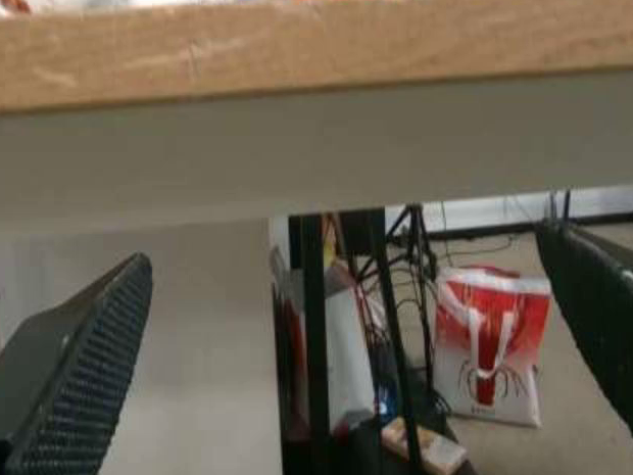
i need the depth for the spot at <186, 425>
Around 87.3 cm.
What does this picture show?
It shows a view past a wood-edged surface, with black gripper fingers at the sides and, below, a red and white bag on the floor near black legs, cables and boxes.
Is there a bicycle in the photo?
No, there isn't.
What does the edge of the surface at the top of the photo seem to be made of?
It seems to be made of wood or a wood-look material.
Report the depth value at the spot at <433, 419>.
The spot at <433, 419> sits about 128.9 cm away.
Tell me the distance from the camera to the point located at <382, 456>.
The point located at <382, 456> sits about 117.1 cm away.
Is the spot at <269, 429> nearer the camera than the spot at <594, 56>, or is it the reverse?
The spot at <594, 56> sits closer.
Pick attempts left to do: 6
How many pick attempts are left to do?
There are 6 pick attempts left to do.
